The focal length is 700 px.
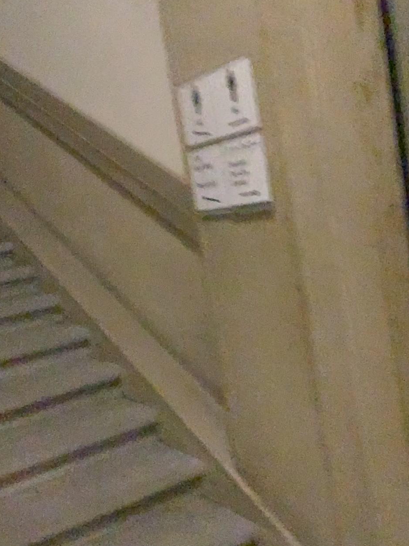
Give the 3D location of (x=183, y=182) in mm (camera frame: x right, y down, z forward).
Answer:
(-73, -320, 2486)

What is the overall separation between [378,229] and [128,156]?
1417 millimetres

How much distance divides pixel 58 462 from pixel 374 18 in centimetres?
204

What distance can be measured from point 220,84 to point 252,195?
1.16 feet

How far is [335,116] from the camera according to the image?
198 cm

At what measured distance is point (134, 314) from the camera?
10.9 ft

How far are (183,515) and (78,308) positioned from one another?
4.28 ft

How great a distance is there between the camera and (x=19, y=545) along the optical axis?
7.85 feet

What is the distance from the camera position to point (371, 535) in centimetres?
218

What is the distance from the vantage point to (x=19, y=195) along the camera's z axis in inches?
172

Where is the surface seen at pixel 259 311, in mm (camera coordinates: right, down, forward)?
(172, 120, 2174)

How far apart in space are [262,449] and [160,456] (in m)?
0.64

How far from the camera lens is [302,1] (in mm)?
1950

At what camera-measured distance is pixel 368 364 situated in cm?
206

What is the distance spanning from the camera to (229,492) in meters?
2.56

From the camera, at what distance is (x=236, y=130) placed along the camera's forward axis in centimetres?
210

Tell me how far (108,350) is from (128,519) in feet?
2.88

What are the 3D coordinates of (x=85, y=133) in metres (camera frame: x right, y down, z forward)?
(-0.56, -0.66, 3.33)
